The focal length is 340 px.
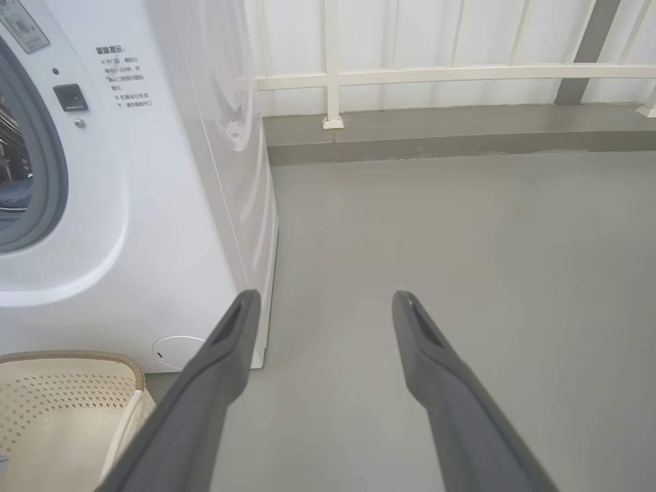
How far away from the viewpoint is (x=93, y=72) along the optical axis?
0.268 metres

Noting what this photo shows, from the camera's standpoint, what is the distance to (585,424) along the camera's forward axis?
1.628ft

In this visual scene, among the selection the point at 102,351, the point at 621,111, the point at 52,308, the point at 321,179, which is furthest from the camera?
the point at 621,111

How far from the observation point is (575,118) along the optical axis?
1.206 m

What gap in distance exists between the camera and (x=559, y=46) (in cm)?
115.0

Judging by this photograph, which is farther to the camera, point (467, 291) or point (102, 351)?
point (467, 291)

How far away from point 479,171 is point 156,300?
101.4 cm

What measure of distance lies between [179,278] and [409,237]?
595mm

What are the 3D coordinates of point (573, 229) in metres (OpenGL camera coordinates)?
(0.614, 0.041, -0.856)

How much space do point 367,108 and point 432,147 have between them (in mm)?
350

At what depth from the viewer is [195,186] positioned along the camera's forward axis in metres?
0.336

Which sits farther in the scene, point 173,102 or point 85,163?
point 85,163

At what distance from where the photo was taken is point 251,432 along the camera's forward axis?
1.650 ft

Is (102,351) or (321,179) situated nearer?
(102,351)

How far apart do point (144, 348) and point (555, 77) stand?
1433 millimetres

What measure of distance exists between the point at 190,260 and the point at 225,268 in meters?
0.042

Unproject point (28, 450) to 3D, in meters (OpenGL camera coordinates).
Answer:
(-0.484, -0.329, -0.484)

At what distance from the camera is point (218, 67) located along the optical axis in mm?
412

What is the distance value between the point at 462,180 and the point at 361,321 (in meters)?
0.628

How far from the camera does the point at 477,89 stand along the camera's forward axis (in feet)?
4.332

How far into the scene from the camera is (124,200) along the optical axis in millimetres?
348

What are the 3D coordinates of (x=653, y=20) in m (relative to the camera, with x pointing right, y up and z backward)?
(0.986, 0.686, -1.038)

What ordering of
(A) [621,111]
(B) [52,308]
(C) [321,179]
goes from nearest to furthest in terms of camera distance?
1. (B) [52,308]
2. (C) [321,179]
3. (A) [621,111]
